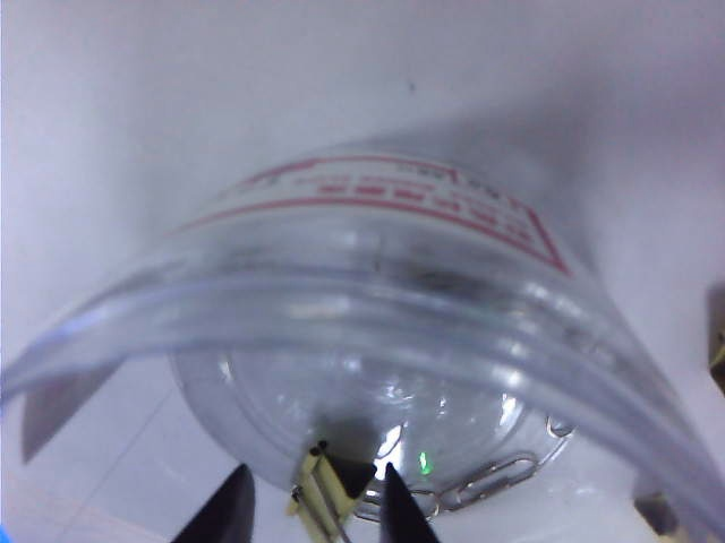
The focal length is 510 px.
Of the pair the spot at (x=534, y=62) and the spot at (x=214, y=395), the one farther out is the spot at (x=214, y=395).
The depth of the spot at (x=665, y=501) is 12.4 centimeters.
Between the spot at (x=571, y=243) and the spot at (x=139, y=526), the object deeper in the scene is the spot at (x=139, y=526).
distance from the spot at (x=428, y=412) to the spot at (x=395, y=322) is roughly 2.6 centimeters
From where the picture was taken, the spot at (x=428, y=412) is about 11.9 centimeters away.
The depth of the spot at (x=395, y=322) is 10.8 centimeters.
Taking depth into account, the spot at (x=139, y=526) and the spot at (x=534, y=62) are 16.1 centimeters apart.
